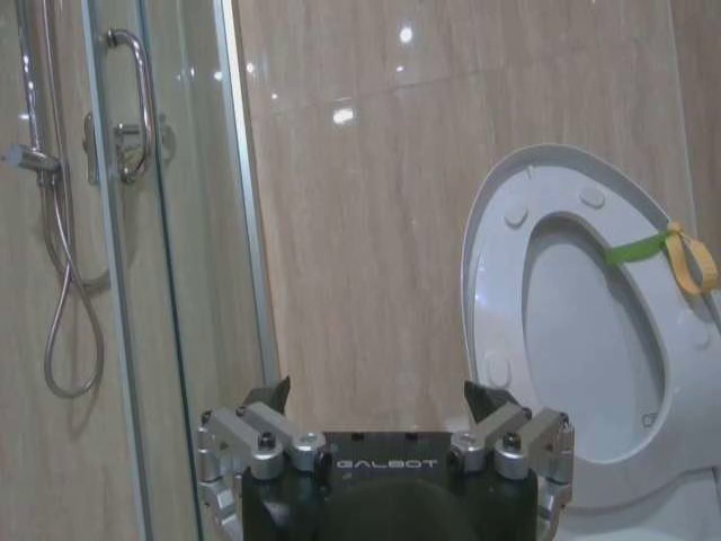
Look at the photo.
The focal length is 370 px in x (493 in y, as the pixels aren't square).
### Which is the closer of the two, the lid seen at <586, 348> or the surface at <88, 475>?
The lid seen at <586, 348>.

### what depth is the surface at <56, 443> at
92.3 centimetres.

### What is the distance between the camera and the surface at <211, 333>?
65.3 centimetres.

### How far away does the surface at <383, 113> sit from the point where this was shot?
92.7 centimetres.

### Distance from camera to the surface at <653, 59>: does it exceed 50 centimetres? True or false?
True.

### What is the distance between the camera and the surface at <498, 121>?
92.4 centimetres.

